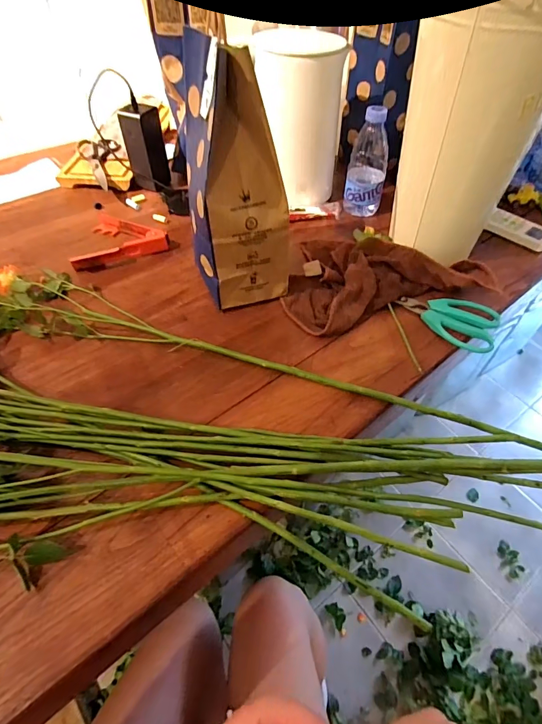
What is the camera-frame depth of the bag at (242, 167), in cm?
46.4
